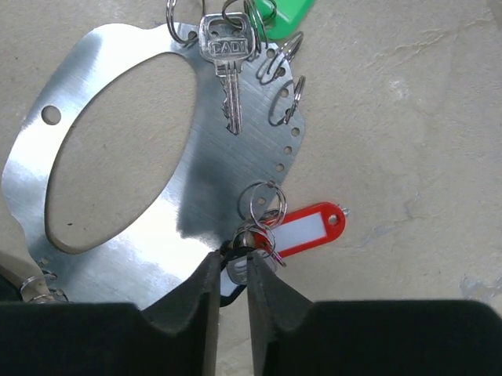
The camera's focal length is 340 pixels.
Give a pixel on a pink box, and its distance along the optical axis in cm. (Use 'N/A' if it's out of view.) N/A
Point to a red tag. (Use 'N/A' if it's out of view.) <300, 229>
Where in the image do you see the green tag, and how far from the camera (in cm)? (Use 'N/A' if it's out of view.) <284, 17>, 15.2 cm
